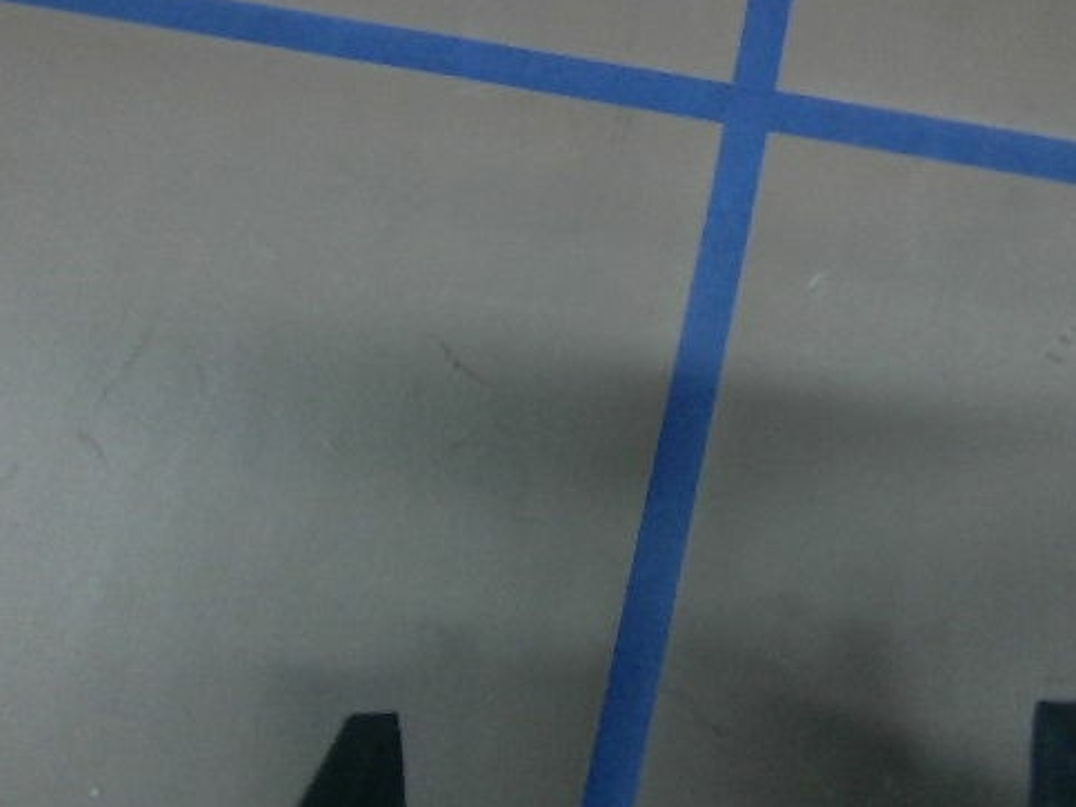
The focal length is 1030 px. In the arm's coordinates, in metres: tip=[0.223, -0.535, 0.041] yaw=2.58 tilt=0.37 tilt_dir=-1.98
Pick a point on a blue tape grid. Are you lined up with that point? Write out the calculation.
Blue tape grid: pixel (748, 105)
Going straight down, the gripper lands at: (708, 718)
Offset right in the image ≈ 0.014 m
Offset up in the image ≈ 0.132 m
Image right, in the arm's axes = (cos(yaw), sin(yaw)) = (cos(2.58), sin(2.58)) = (-0.846, 0.533)
Image up, in the arm's axes = (-sin(yaw), cos(yaw)) = (-0.533, -0.846)
Move = offset right * image right + offset up * image up = 0.014 * (-0.846, 0.533) + 0.132 * (-0.533, -0.846) = (-0.082, -0.104) m
Goal = tip + move = (0.223, -0.535) + (-0.082, -0.104) = (0.141, -0.639) m
Length of the move = sqrt((-0.082)^2 + (-0.104)^2) = 0.132 m
Lined up (within 0.02 m)? 0.132 >= 0.02, so no
